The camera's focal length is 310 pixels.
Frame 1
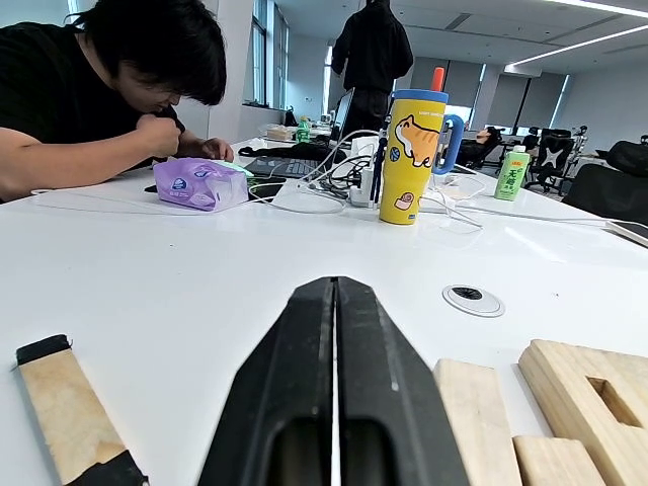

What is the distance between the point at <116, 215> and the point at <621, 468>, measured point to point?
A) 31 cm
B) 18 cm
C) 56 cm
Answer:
C)
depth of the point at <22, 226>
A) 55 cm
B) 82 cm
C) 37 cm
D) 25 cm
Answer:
C)
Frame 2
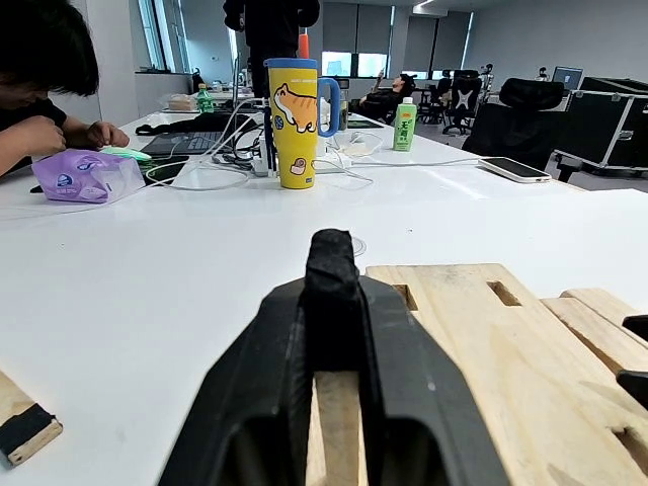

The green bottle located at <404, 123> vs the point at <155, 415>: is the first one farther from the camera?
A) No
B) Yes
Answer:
B)
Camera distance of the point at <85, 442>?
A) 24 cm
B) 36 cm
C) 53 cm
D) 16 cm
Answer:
D)
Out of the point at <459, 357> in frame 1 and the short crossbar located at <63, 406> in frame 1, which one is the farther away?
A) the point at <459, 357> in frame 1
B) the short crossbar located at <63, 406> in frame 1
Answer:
A)
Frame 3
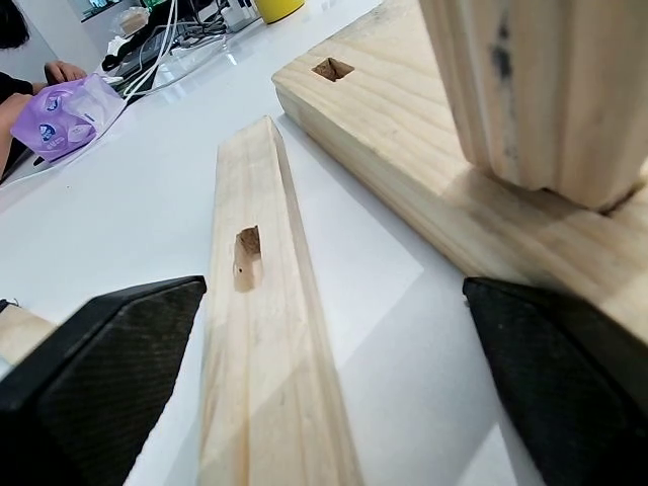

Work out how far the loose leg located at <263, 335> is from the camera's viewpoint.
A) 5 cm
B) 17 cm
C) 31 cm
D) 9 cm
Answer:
D)
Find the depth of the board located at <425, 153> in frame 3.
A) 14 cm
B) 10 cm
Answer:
B)
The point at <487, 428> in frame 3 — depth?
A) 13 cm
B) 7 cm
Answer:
B)
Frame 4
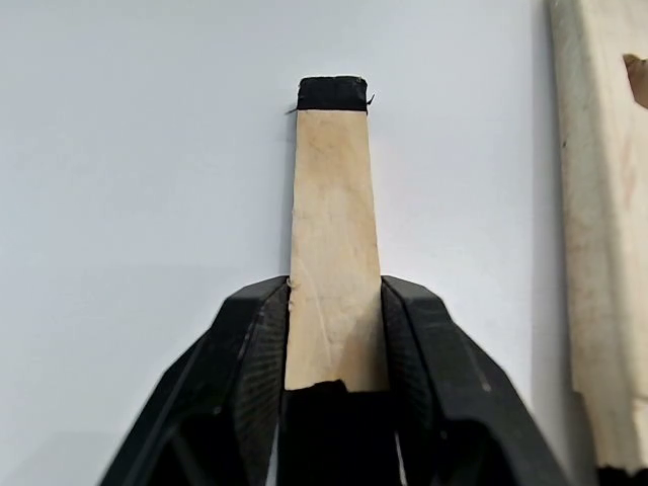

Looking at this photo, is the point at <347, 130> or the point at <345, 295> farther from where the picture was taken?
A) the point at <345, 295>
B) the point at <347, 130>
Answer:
B)
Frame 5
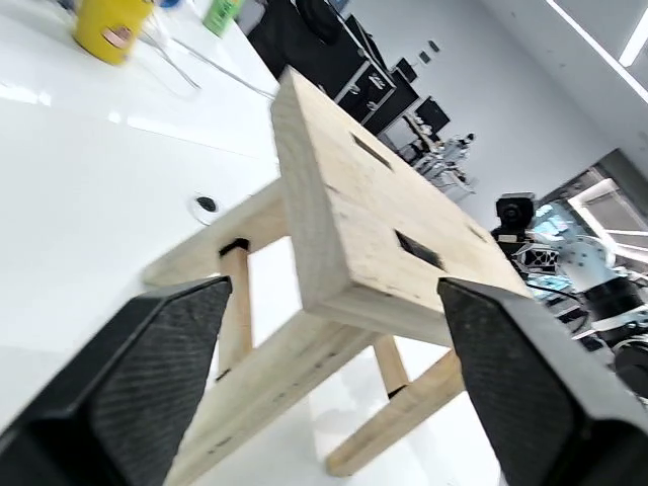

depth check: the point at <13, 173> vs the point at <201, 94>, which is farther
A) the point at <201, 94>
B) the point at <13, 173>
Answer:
A)
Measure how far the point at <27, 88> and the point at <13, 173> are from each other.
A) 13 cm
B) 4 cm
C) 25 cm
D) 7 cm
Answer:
A)
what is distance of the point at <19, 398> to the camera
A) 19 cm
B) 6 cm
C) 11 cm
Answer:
A)
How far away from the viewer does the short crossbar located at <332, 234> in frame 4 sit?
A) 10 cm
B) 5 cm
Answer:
A)
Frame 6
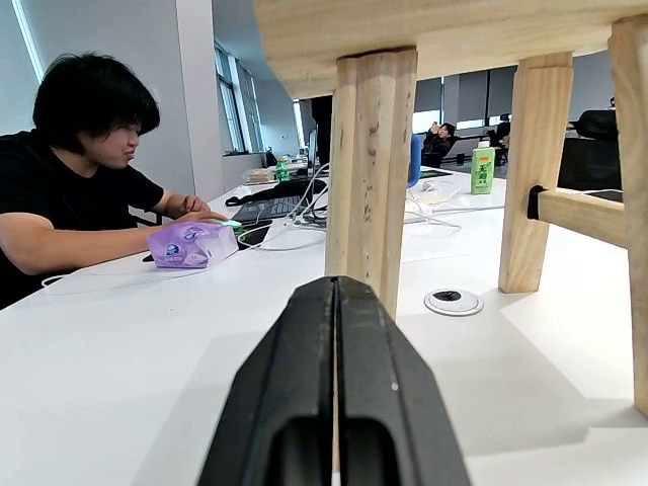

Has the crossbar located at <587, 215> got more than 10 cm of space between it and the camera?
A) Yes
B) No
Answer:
A)
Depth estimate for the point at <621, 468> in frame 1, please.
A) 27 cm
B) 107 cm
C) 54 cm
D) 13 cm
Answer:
D)
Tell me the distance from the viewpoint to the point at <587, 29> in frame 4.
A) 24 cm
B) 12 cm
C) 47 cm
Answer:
B)
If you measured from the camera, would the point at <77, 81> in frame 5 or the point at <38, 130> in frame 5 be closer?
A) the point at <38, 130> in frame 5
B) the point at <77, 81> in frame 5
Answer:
A)
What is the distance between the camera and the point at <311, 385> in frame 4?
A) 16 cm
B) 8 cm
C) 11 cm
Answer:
B)
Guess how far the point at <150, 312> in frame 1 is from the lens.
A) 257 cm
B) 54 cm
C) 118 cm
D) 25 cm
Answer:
D)
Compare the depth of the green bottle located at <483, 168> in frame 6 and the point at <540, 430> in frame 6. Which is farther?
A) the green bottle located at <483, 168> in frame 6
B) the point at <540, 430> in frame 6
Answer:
A)
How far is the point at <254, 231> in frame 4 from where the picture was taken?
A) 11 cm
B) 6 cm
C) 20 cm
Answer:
A)
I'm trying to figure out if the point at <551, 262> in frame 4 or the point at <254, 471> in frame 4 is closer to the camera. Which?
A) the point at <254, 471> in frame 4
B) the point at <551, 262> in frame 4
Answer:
A)
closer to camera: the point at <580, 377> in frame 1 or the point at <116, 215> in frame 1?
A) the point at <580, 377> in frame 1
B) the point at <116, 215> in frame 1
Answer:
A)
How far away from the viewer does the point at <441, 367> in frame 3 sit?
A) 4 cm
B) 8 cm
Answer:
B)
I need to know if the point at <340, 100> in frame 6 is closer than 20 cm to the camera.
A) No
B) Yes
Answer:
B)
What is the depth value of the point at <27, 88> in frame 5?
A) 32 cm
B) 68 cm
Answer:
A)
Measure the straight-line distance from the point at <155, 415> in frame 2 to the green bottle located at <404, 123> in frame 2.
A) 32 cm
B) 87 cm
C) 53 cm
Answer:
B)
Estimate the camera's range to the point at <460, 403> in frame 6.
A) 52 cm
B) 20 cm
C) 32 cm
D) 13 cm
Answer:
B)
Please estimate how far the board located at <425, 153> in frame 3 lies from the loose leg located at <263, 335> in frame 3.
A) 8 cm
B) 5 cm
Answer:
A)
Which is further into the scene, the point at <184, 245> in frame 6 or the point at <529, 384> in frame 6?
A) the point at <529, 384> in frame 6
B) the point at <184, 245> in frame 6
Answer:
B)
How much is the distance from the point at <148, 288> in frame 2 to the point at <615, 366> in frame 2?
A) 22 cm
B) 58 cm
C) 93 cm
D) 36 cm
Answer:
D)
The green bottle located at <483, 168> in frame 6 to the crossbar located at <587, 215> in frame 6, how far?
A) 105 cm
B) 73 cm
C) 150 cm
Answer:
B)
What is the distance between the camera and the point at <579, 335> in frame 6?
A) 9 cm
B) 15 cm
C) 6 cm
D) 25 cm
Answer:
D)
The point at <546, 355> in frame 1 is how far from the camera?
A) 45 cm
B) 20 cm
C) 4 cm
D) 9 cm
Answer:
B)
